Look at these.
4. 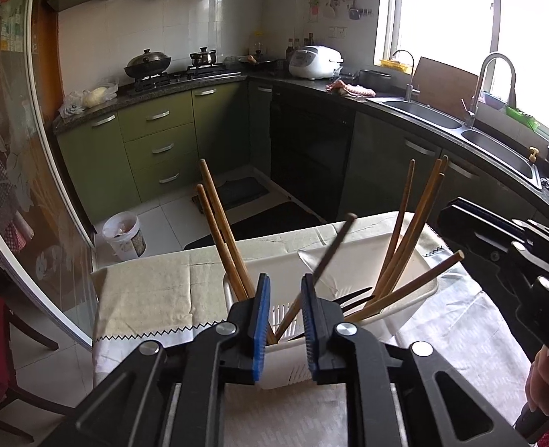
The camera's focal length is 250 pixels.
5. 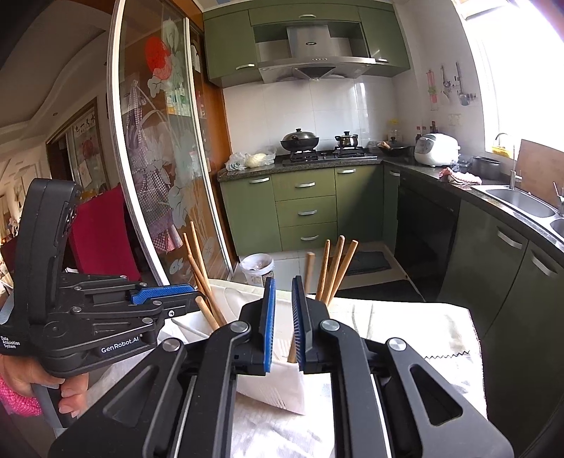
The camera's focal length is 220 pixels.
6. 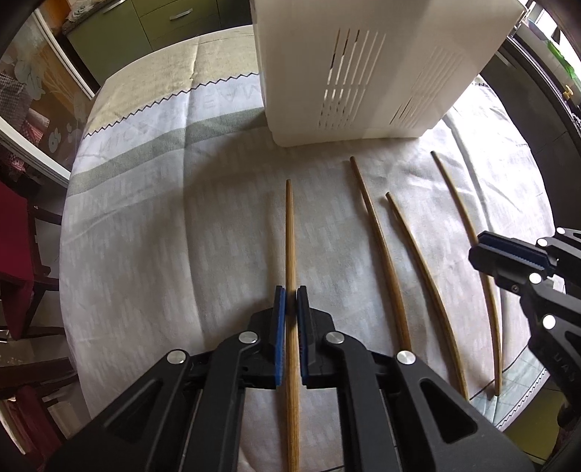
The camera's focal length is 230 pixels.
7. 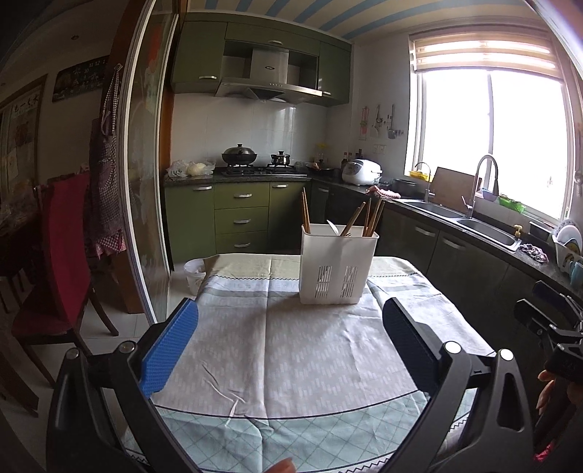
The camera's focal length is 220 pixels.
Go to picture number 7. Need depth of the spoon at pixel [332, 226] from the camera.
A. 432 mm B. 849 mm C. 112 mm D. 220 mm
A. 432 mm
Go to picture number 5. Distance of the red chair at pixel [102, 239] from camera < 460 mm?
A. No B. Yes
A. No
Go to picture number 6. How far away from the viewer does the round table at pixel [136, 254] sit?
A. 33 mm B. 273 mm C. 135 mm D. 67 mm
C. 135 mm
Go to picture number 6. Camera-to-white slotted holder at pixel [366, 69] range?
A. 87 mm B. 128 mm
A. 87 mm
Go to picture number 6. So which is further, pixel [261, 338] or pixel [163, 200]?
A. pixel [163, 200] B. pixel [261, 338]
A. pixel [163, 200]
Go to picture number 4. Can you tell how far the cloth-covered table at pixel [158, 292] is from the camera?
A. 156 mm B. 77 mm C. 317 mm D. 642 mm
C. 317 mm
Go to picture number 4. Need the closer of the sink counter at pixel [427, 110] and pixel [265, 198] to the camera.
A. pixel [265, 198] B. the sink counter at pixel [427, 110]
B. the sink counter at pixel [427, 110]
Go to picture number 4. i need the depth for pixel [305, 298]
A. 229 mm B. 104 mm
B. 104 mm
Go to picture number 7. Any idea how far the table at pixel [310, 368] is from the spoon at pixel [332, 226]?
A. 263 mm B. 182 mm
A. 263 mm
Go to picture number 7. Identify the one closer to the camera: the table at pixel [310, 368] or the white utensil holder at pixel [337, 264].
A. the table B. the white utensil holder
A. the table
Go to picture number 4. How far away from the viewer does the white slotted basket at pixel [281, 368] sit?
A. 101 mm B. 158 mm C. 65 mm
B. 158 mm
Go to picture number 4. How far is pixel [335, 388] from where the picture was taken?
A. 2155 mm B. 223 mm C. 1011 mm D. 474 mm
B. 223 mm
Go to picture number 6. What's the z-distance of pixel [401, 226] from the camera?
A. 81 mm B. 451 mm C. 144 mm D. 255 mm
C. 144 mm
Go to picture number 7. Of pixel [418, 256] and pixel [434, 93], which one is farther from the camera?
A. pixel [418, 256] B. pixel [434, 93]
B. pixel [434, 93]
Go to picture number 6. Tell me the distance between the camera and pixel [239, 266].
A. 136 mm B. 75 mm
A. 136 mm
